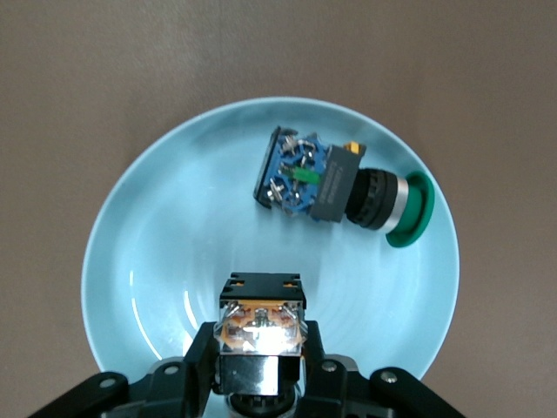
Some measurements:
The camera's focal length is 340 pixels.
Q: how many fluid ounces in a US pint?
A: A US pint is 16 US fluid ounces.
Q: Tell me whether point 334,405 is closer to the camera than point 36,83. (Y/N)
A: Y.
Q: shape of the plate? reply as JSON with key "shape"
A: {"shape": "round"}
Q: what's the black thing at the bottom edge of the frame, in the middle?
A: the robot's gripper
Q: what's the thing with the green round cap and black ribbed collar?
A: It looks like an industrial push button switch with its contact block attached.
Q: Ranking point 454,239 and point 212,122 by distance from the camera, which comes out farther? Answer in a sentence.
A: In this photo, of point 454,239 and point 212,122, the more distant one is point 454,239.
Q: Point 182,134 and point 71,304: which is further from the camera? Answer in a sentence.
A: Of the two, point 182,134 and point 71,304, the farther is point 71,304.
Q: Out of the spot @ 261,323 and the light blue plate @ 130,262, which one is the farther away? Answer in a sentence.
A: Of the spot @ 261,323 and the light blue plate @ 130,262, the one sitting further away is the light blue plate.
